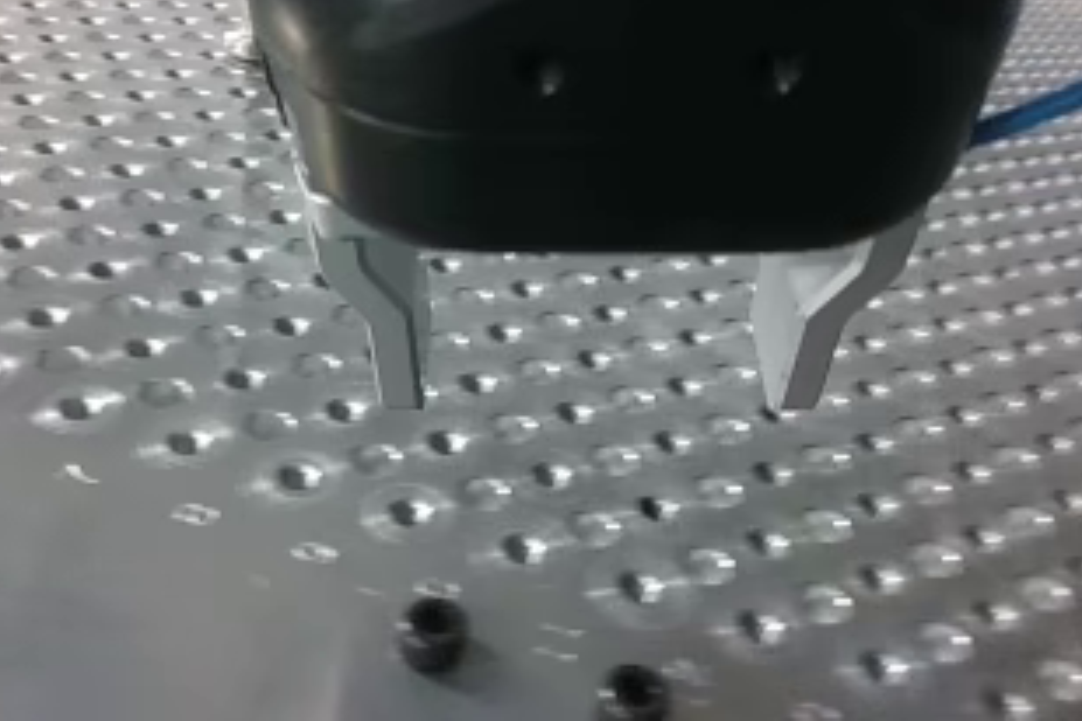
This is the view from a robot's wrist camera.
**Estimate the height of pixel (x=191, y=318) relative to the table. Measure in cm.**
0.0

